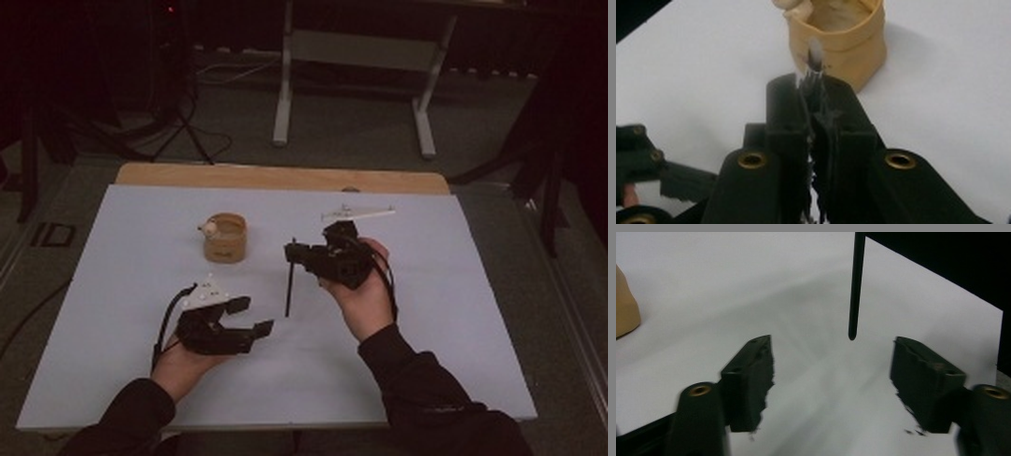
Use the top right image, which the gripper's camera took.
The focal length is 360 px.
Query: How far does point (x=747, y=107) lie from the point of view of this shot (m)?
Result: 0.330 meters
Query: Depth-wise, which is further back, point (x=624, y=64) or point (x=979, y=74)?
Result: point (x=624, y=64)
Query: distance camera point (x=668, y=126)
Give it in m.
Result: 0.336 meters
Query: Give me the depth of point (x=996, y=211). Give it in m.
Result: 0.245 meters
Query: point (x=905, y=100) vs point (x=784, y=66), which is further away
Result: point (x=784, y=66)
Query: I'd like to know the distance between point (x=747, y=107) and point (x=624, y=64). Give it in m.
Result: 0.189 meters
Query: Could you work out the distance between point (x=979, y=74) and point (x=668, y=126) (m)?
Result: 0.281 meters
